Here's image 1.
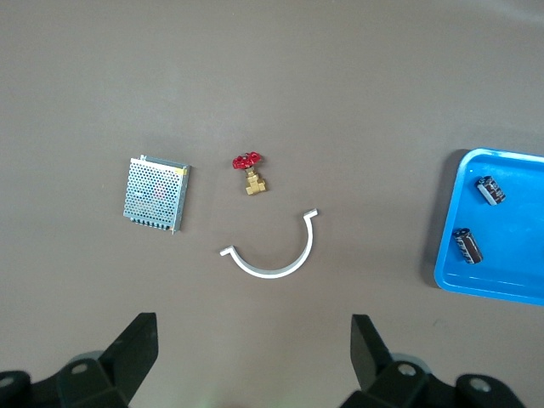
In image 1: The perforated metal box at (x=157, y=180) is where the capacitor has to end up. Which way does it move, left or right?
Left
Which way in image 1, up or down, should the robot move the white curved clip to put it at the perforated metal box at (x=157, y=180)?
Up
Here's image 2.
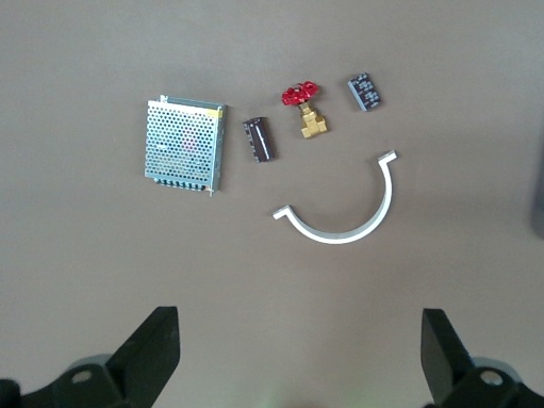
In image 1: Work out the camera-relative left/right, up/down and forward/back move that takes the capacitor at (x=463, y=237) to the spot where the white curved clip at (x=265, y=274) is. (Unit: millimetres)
Left 357 millimeters, then down 73 millimeters, then forward 41 millimeters
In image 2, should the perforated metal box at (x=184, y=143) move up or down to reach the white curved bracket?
Down
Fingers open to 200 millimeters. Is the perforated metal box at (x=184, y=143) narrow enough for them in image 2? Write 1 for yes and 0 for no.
1
